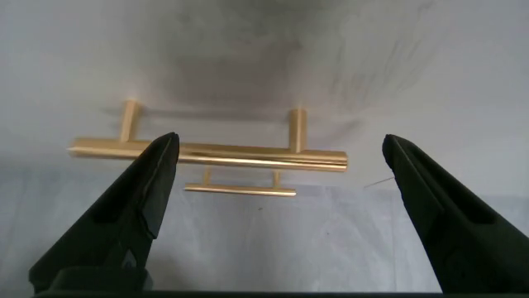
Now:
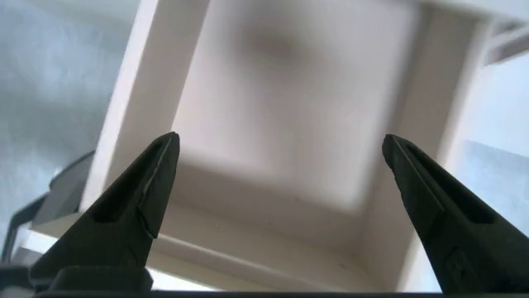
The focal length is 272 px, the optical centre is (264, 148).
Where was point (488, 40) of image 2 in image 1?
out of view
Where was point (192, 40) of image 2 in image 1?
out of view
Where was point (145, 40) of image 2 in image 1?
out of view
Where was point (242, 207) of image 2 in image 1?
out of view
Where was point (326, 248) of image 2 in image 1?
out of view
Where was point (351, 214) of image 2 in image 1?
out of view
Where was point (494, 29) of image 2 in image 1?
out of view
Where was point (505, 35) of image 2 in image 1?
out of view
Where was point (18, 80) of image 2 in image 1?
out of view
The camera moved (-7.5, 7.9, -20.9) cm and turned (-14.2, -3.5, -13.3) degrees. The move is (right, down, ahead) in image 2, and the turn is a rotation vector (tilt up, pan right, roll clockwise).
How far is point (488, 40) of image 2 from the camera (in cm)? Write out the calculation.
In image 1: out of view, so can't triangulate
Estimated depth ≈ 26.6 cm
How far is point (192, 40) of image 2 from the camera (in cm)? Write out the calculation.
In image 1: out of view, so can't triangulate
Estimated depth ≈ 39.5 cm
